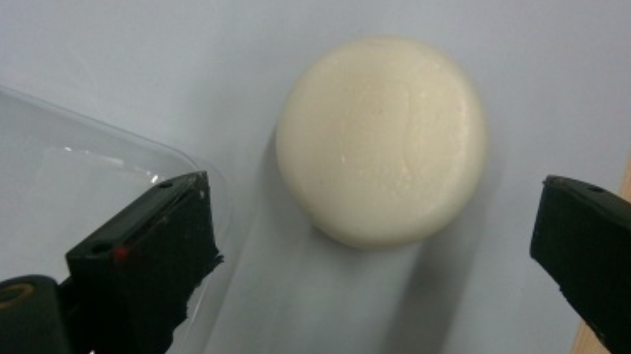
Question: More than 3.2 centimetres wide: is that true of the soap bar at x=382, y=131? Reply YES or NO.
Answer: YES

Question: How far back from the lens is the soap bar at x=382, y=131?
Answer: Maybe 10.6 centimetres.

